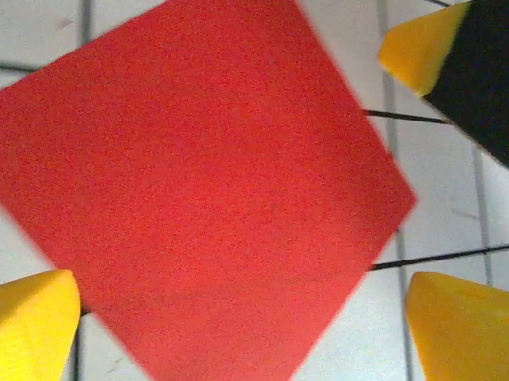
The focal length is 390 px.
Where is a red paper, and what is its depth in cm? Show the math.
Location: (195, 162)
Endpoints: (99, 39), (299, 362)
Size in the image = √((299 - 99)² + (362 - 39)²) = 380 px
True size ≈ 19.5 cm
Depth = focal length · true size / size in the image = 390 · 19.5 / 380 = 20.0 cm
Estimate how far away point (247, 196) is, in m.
0.20
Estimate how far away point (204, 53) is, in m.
0.20
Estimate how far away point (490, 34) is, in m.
0.12
